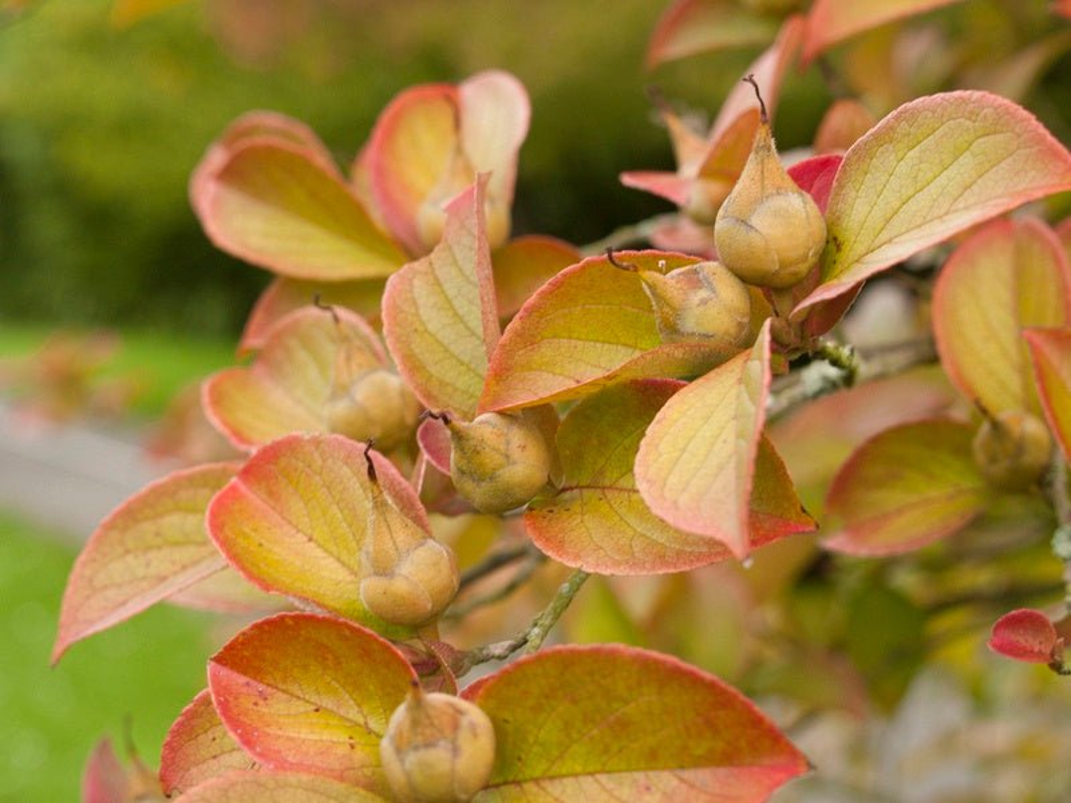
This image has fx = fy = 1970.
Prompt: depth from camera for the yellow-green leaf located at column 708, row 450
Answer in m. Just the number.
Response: 0.253

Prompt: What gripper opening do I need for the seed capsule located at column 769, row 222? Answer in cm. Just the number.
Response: 1.5

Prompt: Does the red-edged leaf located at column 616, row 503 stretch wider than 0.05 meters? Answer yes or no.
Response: no

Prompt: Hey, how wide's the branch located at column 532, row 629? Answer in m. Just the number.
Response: 0.003

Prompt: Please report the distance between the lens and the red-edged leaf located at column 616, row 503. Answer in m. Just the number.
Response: 0.284

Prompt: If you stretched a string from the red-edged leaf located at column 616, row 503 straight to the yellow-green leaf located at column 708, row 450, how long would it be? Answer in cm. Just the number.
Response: 3.4

